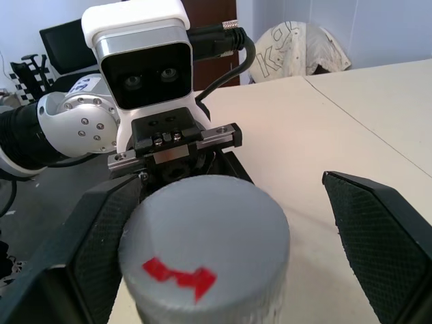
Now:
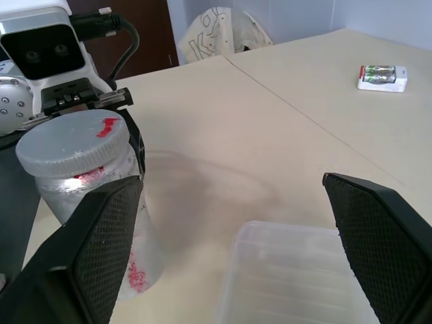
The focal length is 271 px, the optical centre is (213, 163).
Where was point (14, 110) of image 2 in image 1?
[92, 132]
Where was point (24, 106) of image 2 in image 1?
[103, 129]
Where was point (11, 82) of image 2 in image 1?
[94, 102]
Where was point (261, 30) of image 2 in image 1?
[338, 49]
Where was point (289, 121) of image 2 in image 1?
[391, 170]
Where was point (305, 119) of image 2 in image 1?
[413, 169]
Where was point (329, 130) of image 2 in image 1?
out of view
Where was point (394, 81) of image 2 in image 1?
out of view
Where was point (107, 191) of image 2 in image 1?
on the gripper
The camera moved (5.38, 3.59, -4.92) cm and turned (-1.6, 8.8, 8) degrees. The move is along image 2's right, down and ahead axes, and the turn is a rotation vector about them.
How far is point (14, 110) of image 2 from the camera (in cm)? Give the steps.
Match in image 1: (92, 132)
Lens distortion: small
Without the rotation = (92, 132) rotated by (1.6, -8.8, -8) degrees = (33, 143)
Disparity in y = 143 − 110 = 33 px
Pixels from centre = 143 − 163 = -20 px
Depth = (focal length × move down − pixels from centre × move ahead) / disparity = (271 × 3.59 − (-20) × (-4.92)) / 33 = (972.89 − 98.4) / 33 = 874.49 / 33 = 26.5 cm
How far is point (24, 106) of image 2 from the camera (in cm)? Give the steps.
Match in image 1: (103, 129)
Lens distortion: small
Without the rotation = (103, 129) rotated by (1.6, -8.8, -8) degrees = (46, 138)
Disparity in y = 138 − 106 = 32 px
Pixels from centre = 138 − 163 = -25 px
Depth = (focal length × move down − pixels from centre × move ahead) / disparity = (271 × 3.59 − (-25) × (-4.92)) / 32 = (972.89 − 123) / 32 = 849.89 / 32 = 26.6 cm
